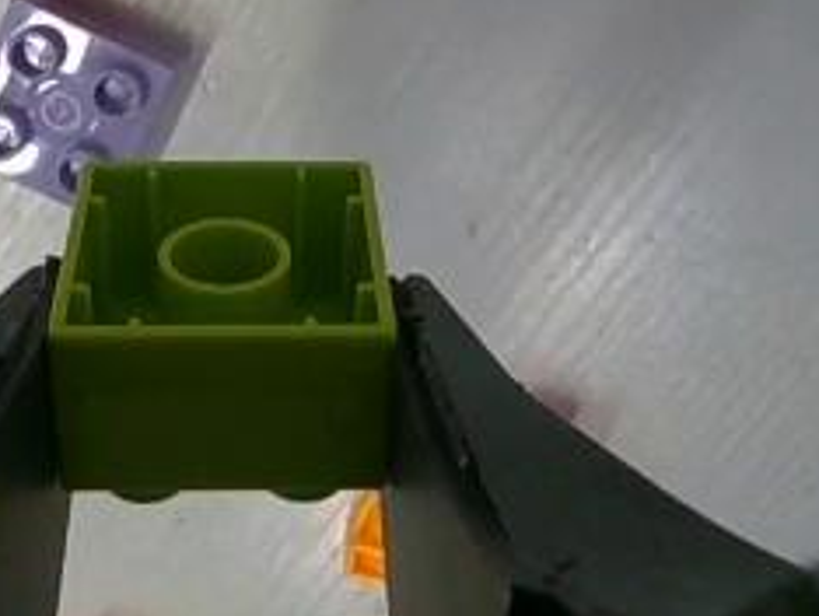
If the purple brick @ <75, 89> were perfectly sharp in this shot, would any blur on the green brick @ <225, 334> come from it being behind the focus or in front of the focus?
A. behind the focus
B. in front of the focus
B

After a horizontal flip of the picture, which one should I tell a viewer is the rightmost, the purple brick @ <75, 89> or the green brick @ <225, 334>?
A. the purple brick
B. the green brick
A

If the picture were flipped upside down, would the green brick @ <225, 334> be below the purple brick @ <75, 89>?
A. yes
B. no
B

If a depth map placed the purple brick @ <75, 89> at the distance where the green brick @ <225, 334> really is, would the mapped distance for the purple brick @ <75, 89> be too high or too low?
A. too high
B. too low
B

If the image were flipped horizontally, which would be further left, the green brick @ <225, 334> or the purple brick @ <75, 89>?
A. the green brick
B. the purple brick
A

